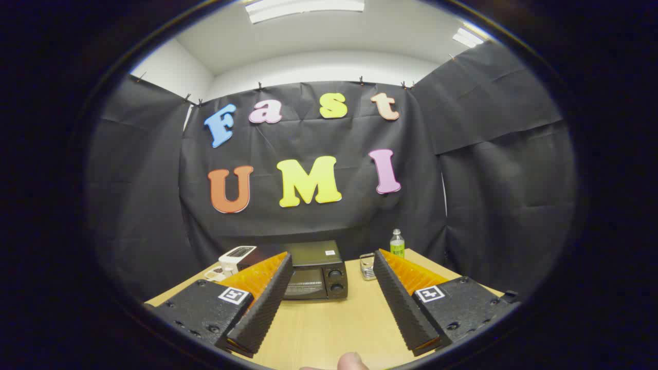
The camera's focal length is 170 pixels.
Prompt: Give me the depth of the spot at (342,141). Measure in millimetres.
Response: Roughly 1020mm

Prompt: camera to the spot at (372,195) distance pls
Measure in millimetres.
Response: Roughly 960mm

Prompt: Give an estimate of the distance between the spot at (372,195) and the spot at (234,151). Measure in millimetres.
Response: Roughly 925mm

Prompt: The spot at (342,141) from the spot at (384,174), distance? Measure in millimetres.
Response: Roughly 357mm

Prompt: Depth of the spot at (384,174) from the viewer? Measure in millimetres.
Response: Roughly 980mm

